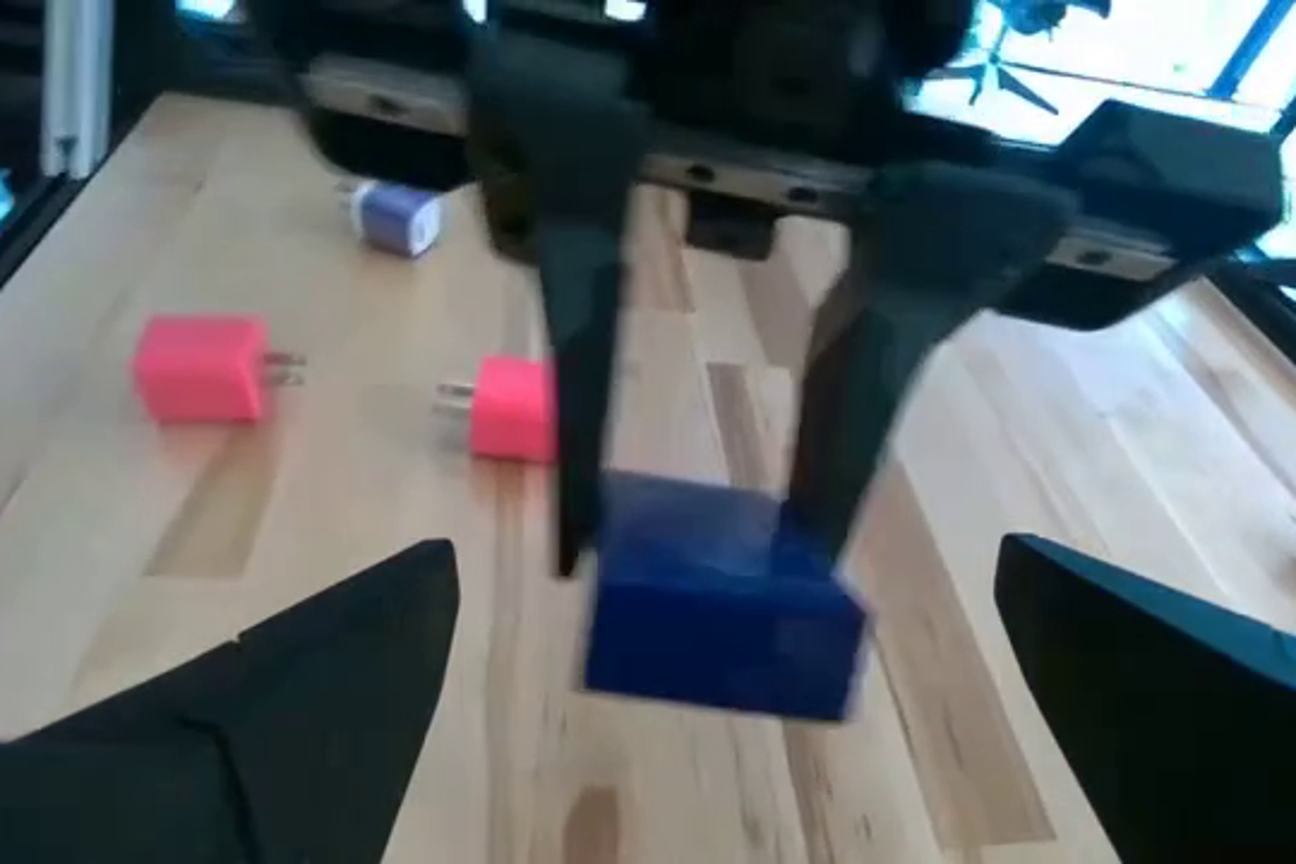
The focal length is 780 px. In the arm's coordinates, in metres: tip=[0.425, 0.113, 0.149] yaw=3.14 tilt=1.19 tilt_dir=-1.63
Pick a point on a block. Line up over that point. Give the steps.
Block: at (726, 618)
Where the gripper would land: (747, 562)
Error right in the image: about -0.005 m
Error up in the image: about -0.014 m
Image right, in the arm's axes = (cos(yaw), sin(yaw)) = (cos(3.14), sin(3.14)) = (-1.000, 0.002)
Image up, in the arm's axes = (-sin(yaw), cos(yaw)) = (-0.002, -1.000)
Move = error right * image right + error up * image up = -0.005 * (-1.000, 0.002) + (-0.014) * (-0.002, -1.000) = (0.005, 0.014) m
Goal = tip + move = (0.425, 0.113) + (0.005, 0.014) = (0.430, 0.127) m
Distance to move = sqrt(0.005^2 + 0.014^2) = 0.015 m
Already lined up (within 0.02 m)? 0.015 < 0.02, so yes
